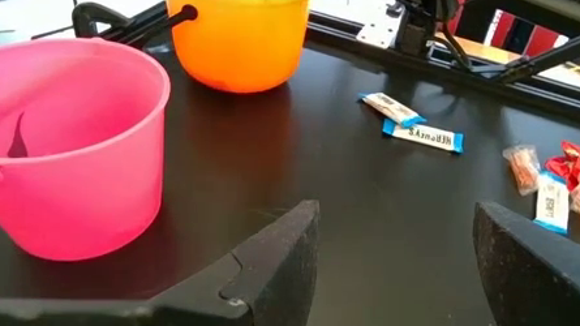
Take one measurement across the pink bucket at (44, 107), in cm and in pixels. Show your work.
True size: about 16.5 cm
Edges: (46, 41), (46, 258)
Size in pixels = 258 - 41 = 217 px
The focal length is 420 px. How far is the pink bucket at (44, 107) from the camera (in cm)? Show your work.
Distance = focal length * true size / size in pixels = 420 * 16.5 / 217 = 31.9 cm
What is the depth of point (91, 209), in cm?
28.0
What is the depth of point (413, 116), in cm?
51.8
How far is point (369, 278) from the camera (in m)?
0.34
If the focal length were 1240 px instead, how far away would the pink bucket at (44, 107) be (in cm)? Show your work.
Distance = focal length * true size / size in pixels = 1240 * 16.5 / 217 = 94.3 cm
